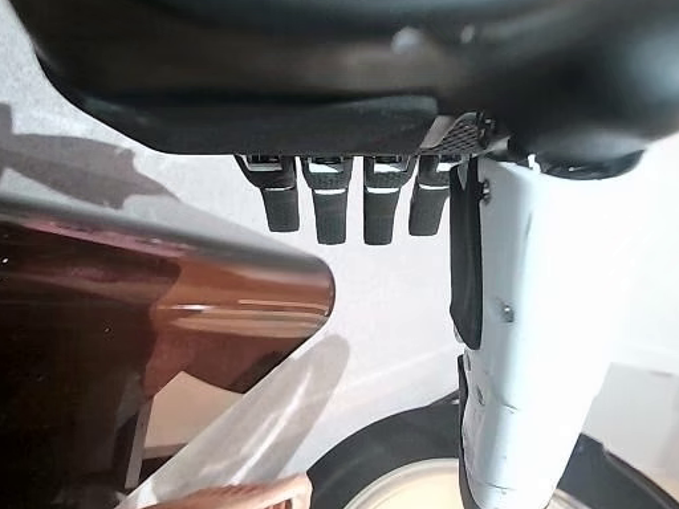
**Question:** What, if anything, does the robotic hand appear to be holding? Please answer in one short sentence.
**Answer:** The robotic hand does not appear to be holding anything.

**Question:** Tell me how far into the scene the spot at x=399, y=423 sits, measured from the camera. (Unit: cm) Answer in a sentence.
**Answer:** From where the picture was taken, the spot at x=399, y=423 is about 47.9 cm away.

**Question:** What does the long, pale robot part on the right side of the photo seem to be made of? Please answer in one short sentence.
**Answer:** It seems to be made of hard plastic.

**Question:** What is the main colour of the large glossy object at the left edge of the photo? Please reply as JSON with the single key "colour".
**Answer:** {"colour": "brown"}

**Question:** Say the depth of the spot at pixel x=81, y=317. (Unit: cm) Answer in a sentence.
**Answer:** The picture puts the spot at pixel x=81, y=317 at a depth of 19.6 cm.

